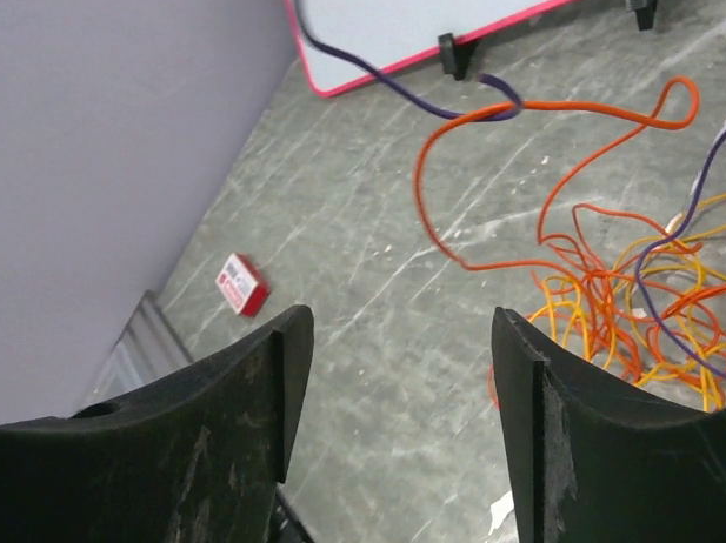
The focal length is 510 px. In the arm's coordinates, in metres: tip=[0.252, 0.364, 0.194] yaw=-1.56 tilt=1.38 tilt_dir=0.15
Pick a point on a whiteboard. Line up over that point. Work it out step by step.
Whiteboard: pixel (381, 19)
Spot straight below the gripper: (602, 412)
Offset right in the picture ≈ -0.127 m
Offset up in the picture ≈ 0.350 m
Picture right, in the arm's axes = (cos(yaw), sin(yaw)) = (cos(-1.56), sin(-1.56)) = (0.011, -1.000)
Picture up, in the arm's axes = (-sin(yaw), cos(yaw)) = (1.000, 0.011)
Move = offset right × picture right + offset up × picture up = -0.127 × (0.011, -1.000) + 0.350 × (1.000, 0.011) = (0.349, 0.131) m
Target = tip + move = (0.252, 0.364) + (0.349, 0.131) = (0.601, 0.495) m
Distance to move = √(0.349² + 0.131²) = 0.373 m
Lined up already (within 0.02 m)? 0.373 ≥ 0.02, so no
